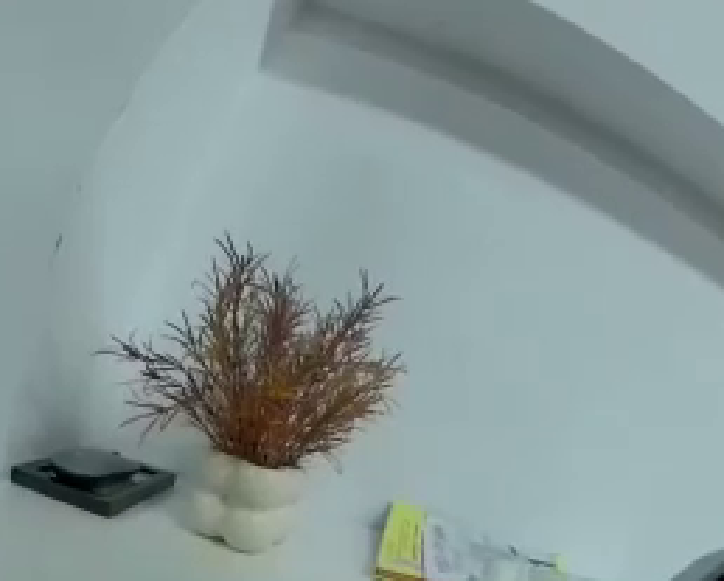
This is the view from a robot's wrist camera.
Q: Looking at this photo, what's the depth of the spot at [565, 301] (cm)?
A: 59.5 cm
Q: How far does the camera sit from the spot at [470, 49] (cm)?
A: 66.7 cm
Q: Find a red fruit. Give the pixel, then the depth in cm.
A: This image doesn't seem to have a red fruit in it.
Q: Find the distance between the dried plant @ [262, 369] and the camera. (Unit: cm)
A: 37.1 cm
